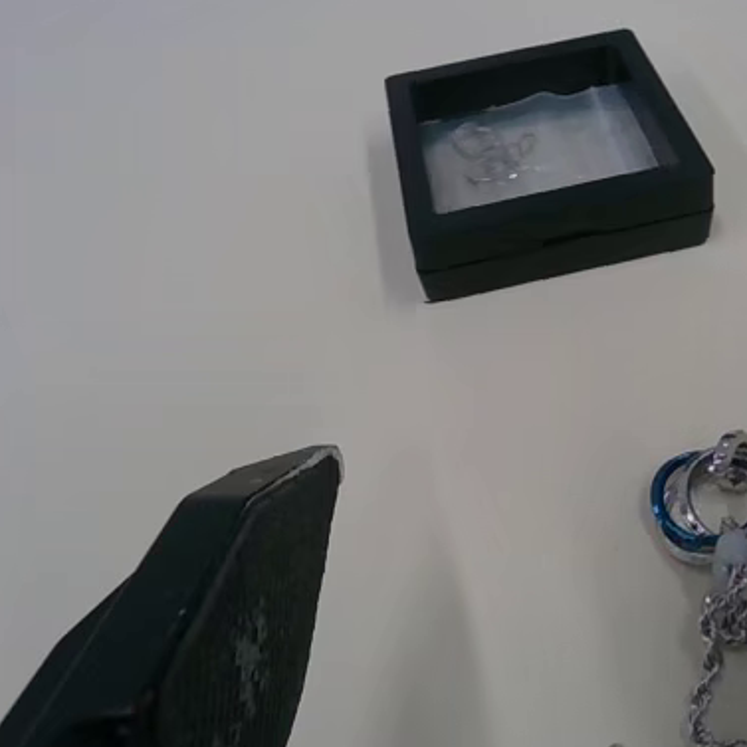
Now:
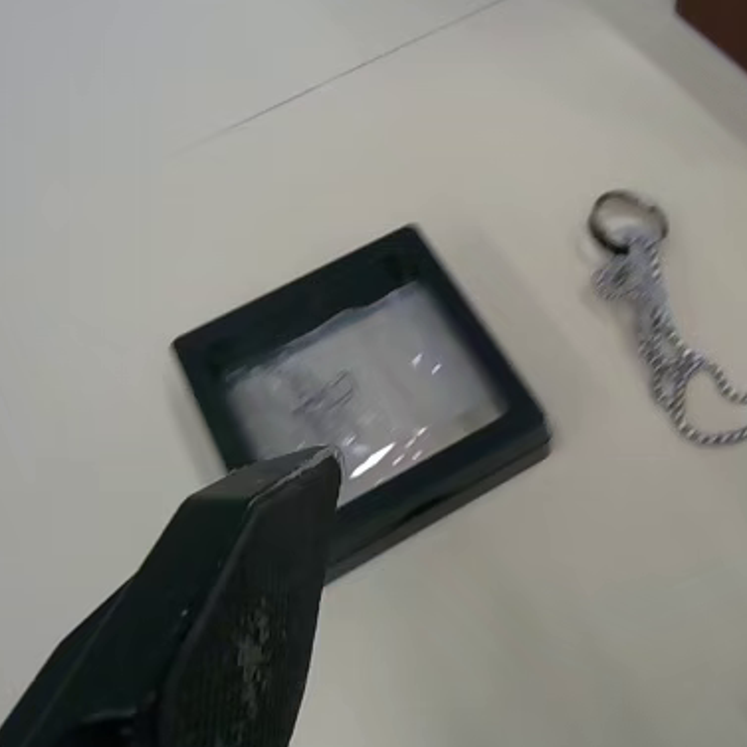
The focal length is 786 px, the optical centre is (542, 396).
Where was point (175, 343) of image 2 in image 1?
[387, 79]
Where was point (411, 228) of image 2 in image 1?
[626, 31]
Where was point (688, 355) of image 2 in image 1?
out of view
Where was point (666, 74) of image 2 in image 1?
out of view
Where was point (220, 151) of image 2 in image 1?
out of view
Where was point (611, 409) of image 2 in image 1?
out of view
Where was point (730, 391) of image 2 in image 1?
out of view
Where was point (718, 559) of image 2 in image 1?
out of view
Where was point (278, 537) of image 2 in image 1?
on the gripper
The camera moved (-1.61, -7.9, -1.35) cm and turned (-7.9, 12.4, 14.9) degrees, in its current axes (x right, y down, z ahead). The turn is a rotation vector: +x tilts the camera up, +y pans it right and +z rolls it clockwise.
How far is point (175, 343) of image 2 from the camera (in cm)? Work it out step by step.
Same point in image 1: (387, 79)
Lens distortion: small
With the camera's turn undone = (387, 79) rotated by (7.9, -12.4, -14.9) degrees = (76, -4)
Parallax in y = -4 − 343 = -347 px
Pixels from centre = -4 − 396 = -400 px
Depth = (focal length × move down − pixels from centre × move ahead) / parallax = (786 × (-7.9) − (-400) × (-1.35)) / (-347) = (-6209.4 − 540) / (-347) = -6749.4 / (-347) = 19.5 cm
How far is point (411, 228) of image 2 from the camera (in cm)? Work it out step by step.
Same point in image 1: (626, 31)
Lens distortion: small
With the camera's turn undone = (626, 31) rotated by (7.9, -12.4, -14.9) degrees = (335, -104)
Parallax in y = -104 − 228 = -332 px
Pixels from centre = -104 − 396 = -500 px
Depth = (focal length × move down − pixels from centre × move ahead) / parallax = (786 × (-7.9) − (-500) × (-1.35)) / (-332) = (-6209.4 − 675) / (-332) = -6884.4 / (-332) = 20.7 cm
